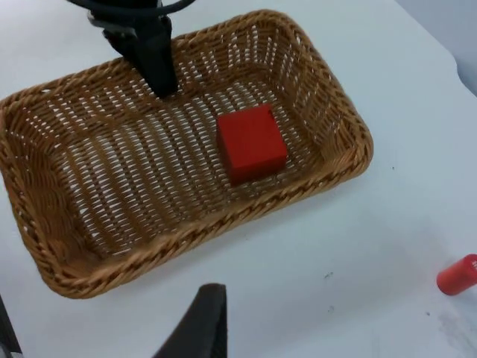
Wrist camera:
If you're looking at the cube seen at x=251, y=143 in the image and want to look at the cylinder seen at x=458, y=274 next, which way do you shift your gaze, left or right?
right
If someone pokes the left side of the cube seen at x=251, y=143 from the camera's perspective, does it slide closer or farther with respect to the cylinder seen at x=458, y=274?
closer
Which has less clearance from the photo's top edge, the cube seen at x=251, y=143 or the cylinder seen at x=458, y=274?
the cube
